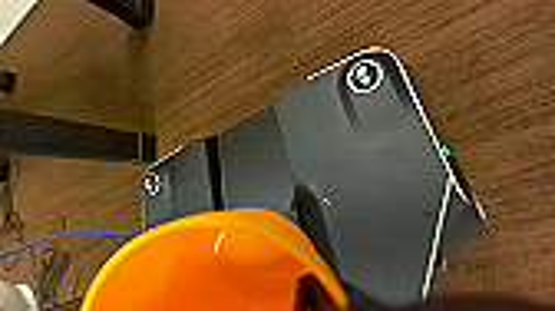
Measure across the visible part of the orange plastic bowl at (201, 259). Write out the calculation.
Physical size: about 8.5 cm
Endpoints: (110, 259), (322, 259)
Size in pixels = 322 - 110 = 212 px
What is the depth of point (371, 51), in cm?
49.1
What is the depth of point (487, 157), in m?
0.59
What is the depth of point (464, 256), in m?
0.62
